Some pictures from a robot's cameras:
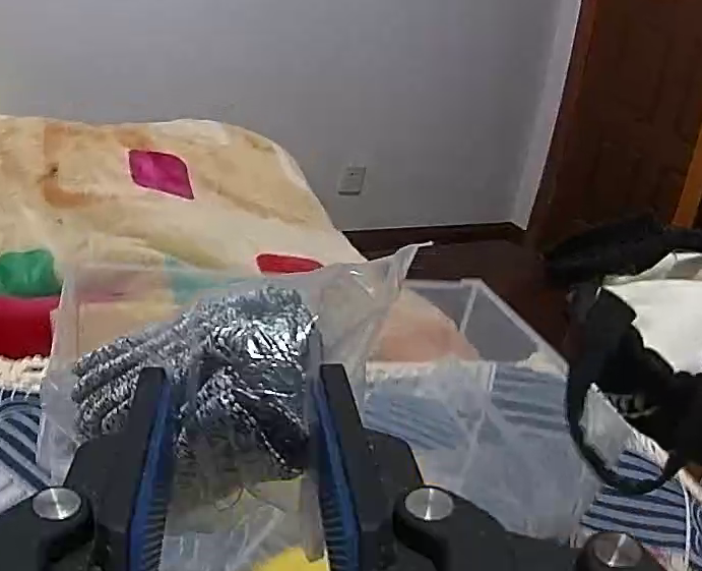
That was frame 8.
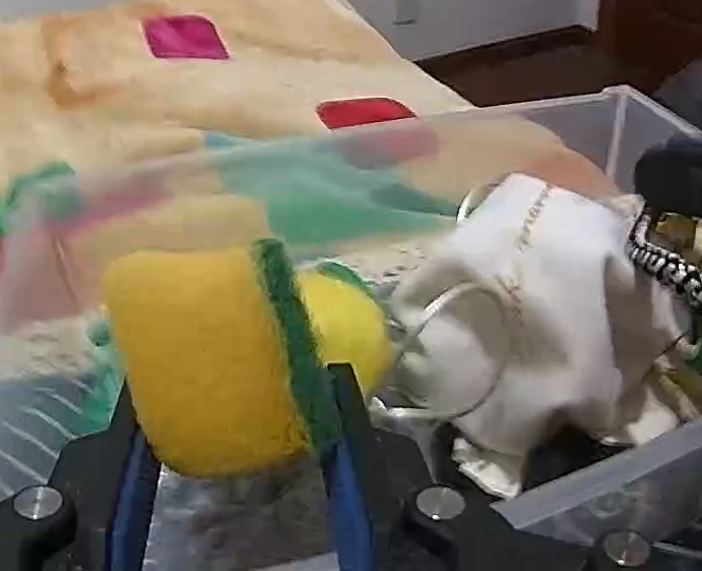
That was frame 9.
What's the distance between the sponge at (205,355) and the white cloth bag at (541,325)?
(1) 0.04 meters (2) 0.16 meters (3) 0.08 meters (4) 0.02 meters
3

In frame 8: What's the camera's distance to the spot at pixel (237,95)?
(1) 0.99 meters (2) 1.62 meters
2

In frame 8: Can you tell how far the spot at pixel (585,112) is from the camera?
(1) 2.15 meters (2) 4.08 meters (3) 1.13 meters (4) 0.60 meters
1

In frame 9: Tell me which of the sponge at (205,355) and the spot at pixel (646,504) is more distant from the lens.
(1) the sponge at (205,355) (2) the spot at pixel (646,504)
2

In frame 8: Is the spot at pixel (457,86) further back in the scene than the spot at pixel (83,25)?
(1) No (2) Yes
2

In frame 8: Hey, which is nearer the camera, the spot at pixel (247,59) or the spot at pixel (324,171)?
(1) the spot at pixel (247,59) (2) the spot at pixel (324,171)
1

